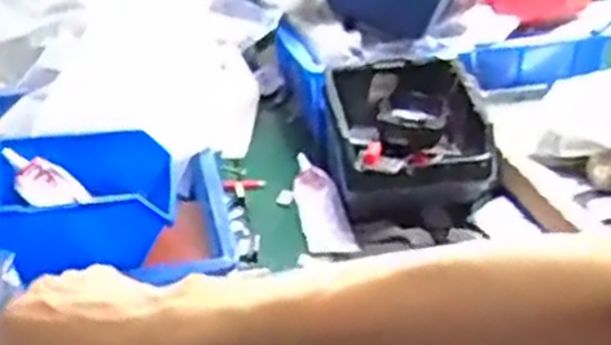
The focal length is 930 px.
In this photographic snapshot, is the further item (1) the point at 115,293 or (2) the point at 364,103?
(2) the point at 364,103

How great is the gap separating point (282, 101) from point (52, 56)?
9.30 inches

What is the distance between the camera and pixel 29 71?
0.83 m

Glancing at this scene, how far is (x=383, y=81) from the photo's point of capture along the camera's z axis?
81.9 cm

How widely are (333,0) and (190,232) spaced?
27.3 cm

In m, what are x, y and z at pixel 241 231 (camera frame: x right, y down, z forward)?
(-0.053, 0.048, 0.762)

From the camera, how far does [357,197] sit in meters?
0.76

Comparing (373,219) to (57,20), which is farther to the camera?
(57,20)

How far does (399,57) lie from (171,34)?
0.664 ft

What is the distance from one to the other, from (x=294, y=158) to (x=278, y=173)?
0.02m

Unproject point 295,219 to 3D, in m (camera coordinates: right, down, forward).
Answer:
(-0.008, 0.040, 0.780)

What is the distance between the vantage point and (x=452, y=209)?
0.78 m

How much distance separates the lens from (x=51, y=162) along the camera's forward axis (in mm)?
680

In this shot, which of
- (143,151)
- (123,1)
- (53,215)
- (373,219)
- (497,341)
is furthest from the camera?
(123,1)

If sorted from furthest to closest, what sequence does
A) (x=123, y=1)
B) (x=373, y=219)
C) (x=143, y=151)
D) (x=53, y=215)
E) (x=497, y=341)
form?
(x=123, y=1) → (x=373, y=219) → (x=143, y=151) → (x=53, y=215) → (x=497, y=341)

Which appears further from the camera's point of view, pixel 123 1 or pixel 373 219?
pixel 123 1

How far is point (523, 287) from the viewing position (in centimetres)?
43.7

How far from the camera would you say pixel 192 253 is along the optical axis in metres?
0.71

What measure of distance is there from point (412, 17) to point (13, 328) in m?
0.49

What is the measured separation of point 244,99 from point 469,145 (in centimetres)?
19.9

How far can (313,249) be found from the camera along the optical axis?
0.75 m

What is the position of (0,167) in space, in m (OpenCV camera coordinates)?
(-0.218, -0.003, 0.652)

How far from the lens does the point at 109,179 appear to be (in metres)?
0.69
